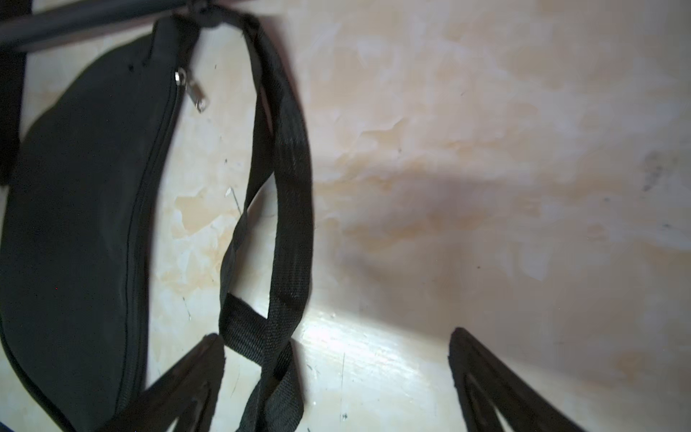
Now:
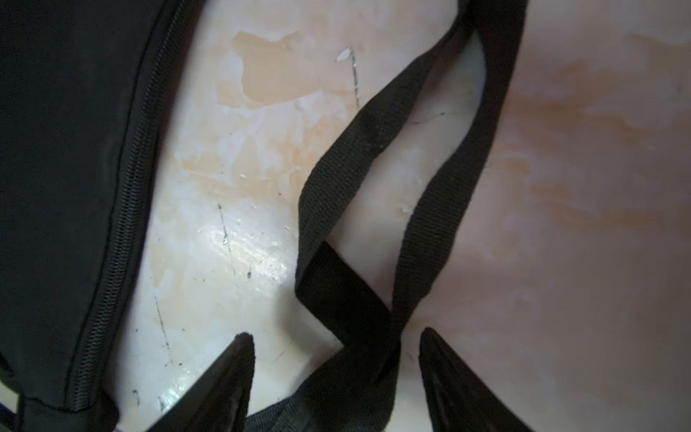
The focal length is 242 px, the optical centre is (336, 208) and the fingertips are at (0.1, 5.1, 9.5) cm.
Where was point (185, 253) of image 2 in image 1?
[170, 334]
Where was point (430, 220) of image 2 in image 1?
[289, 270]
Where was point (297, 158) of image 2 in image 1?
[217, 256]
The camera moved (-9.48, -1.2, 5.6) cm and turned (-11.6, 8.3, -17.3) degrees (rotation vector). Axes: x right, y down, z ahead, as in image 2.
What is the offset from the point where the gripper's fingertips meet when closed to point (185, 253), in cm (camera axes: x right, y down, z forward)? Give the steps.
In image 1: (170, 334)
Lens distortion: small
With the camera's turn undone = (170, 334) rotated by (11.6, -8.3, 17.3) degrees = (100, 227)
Disparity in x = 100 - 185 = -85 px
Pixels from centre = 100 - 336 = -236 px
Depth = (focal length * move right - pixels from centre * move ahead) / disparity = (242 * (-9.48) - (-236) * 5.6) / (-85) = (-2294.16 - (-1321.6)) / (-85) = -972.56 / (-85) = 11.4 cm
Right of the camera = (x - centre x) * depth / focal length = (185 - 336) * 11.4 / 242 = -7.1 cm
Down from the camera = (y - centre y) * depth / focal length = (253 - 208) * 11.4 / 242 = 2.1 cm
From the fingertips = (right, down, depth) - fingertips = (-7.1, 2.1, 11.4) - (0.1, 5.1, 9.5) = (-7.2, -3.0, 1.9) cm
Between the fingers? no
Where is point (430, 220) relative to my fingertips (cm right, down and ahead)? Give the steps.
In image 1: (289, 270)
Lens distortion: small
With the camera's turn undone = (289, 270) rotated by (11.6, -8.3, 17.3) degrees = (244, 200)
Disparity in x = 244 - 430 = -186 px
Pixels from centre = 244 - 336 = -92 px
Depth = (focal length * move right - pixels from centre * move ahead) / disparity = (242 * (-9.48) - (-92) * 5.6) / (-186) = (-2294.16 - (-515.2)) / (-186) = -1778.96 / (-186) = 9.6 cm
Right of the camera = (x - centre x) * depth / focal length = (430 - 336) * 9.6 / 242 = 3.7 cm
Down from the camera = (y - centre y) * depth / focal length = (220 - 208) * 9.6 / 242 = 0.5 cm
From the fingertips = (right, down, depth) - fingertips = (3.7, 0.5, 9.6) - (0.1, 5.1, 9.5) = (3.6, -4.6, 0.1) cm
Between the fingers? no
